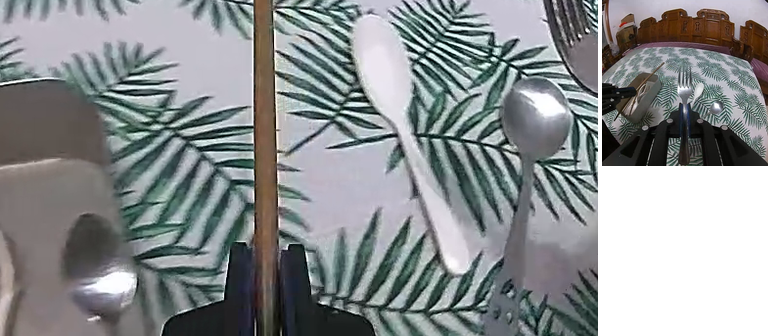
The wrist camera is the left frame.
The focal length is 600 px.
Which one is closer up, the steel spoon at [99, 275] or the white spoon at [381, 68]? The steel spoon.
